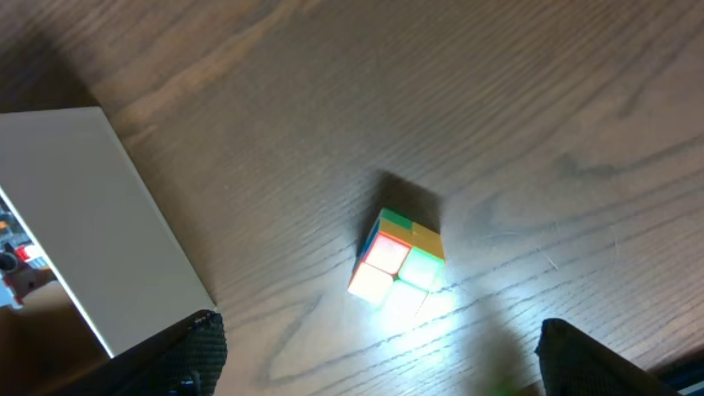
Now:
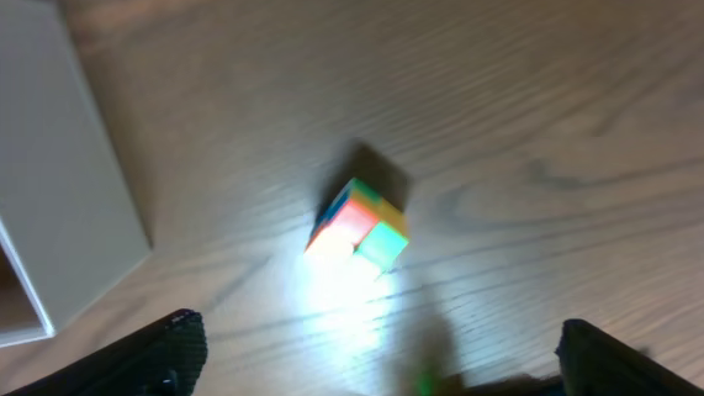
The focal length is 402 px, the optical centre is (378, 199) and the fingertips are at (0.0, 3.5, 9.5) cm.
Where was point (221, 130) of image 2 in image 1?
[255, 186]
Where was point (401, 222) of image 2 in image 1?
[437, 243]
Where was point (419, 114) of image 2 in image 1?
[435, 134]
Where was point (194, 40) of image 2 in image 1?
[217, 111]
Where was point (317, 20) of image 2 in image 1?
[320, 69]
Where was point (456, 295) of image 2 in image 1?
[512, 304]
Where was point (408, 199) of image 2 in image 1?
[441, 218]
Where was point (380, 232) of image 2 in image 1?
[415, 257]
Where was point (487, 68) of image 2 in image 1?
[492, 75]
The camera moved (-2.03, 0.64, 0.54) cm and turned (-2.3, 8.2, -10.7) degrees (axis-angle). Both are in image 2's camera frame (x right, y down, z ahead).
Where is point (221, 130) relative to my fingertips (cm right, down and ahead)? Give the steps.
Match in image 1: (255, 186)
Lens distortion: small
With the camera's turn undone = (255, 186) rotated by (2.3, -8.2, 10.7) degrees = (195, 139)
Disparity in x = 195 - 221 = -26 px
Pixels from centre = 195 - 378 = -183 px
Depth = (focal length · move right - pixels from centre · move ahead) / disparity = (402 · (-2.03) - (-183) · 0.54) / (-26) = (-816.06 - (-98.82)) / (-26) = -717.24 / (-26) = 27.6 cm
Right of the camera = (x - centre x) · depth / focal length = (221 - 378) · 27.6 / 402 = -10.8 cm
Down from the camera = (y - centre y) · depth / focal length = (130 - 199) · 27.6 / 402 = -4.7 cm
From the fingertips = (right, down, depth) - fingertips = (-10.8, -4.7, 27.6) - (0.0, 3.5, 9.5) = (-10.8, -8.2, 18.1) cm
Would closing now pinch that exact spot? no
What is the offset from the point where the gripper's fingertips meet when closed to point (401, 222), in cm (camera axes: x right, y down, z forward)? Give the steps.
Match in image 1: (437, 243)
Lens distortion: small
With the camera's turn undone = (437, 243) rotated by (2.3, -8.2, 10.7) degrees = (372, 231)
Disparity in x = 372 - 401 = -29 px
Pixels from centre = 372 - 378 = -6 px
Depth = (focal length · move right - pixels from centre · move ahead) / disparity = (402 · (-2.03) - (-6) · 0.54) / (-29) = (-816.06 - (-3.24)) / (-29) = -812.82 / (-29) = 28.0 cm
Right of the camera = (x - centre x) · depth / focal length = (401 - 378) · 28.0 / 402 = 1.6 cm
Down from the camera = (y - centre y) · depth / focal length = (222 - 199) · 28.0 / 402 = 1.6 cm
From the fingertips = (right, down, depth) - fingertips = (1.6, 1.6, 28.0) - (0.0, 3.5, 9.5) = (1.6, -1.9, 18.5) cm
Would closing now pinch that exact spot? no
